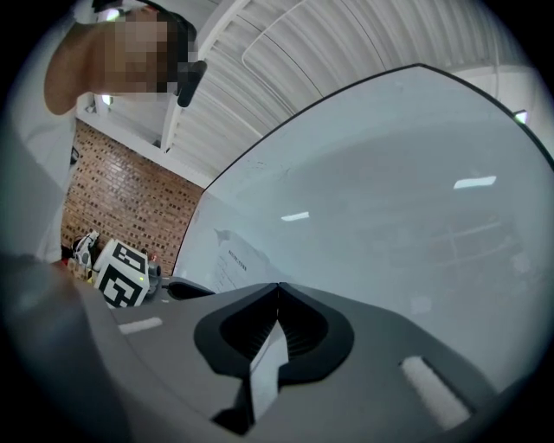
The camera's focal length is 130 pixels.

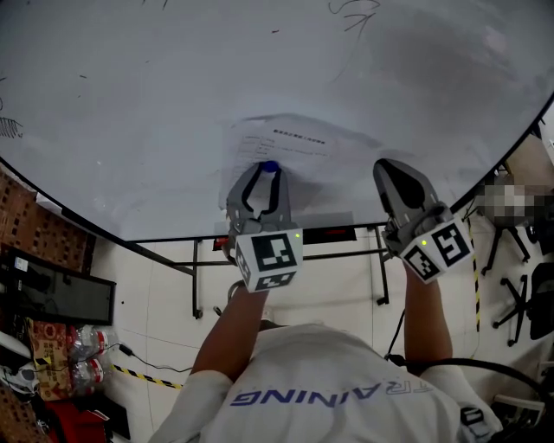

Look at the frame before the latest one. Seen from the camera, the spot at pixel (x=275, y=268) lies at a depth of 0.158 metres.
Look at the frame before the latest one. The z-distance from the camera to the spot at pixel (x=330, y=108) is 0.245 metres.
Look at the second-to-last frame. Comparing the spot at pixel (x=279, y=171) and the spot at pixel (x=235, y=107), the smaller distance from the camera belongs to the spot at pixel (x=279, y=171).
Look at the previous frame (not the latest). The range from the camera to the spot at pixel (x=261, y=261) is 0.179 metres.
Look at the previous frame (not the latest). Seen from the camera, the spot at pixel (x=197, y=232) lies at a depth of 0.491 metres.
